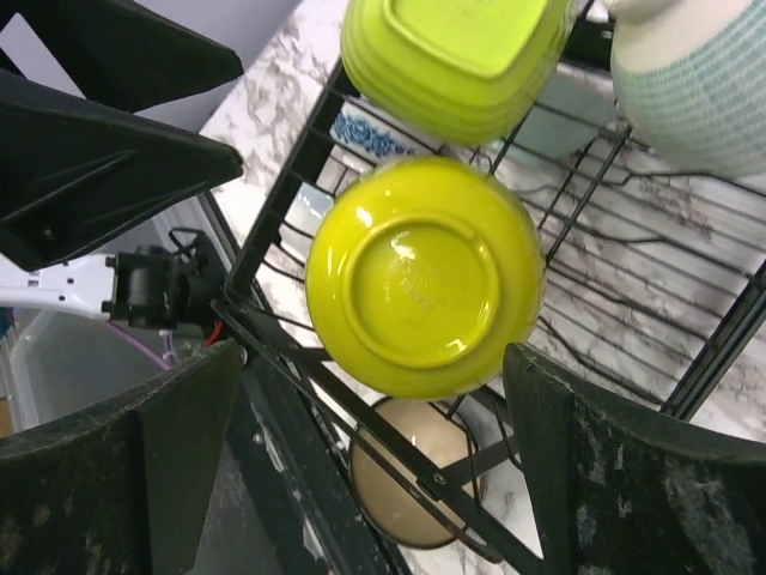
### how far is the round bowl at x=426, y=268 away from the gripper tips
1.6 inches.

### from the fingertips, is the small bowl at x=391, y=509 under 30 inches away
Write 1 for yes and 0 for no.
1

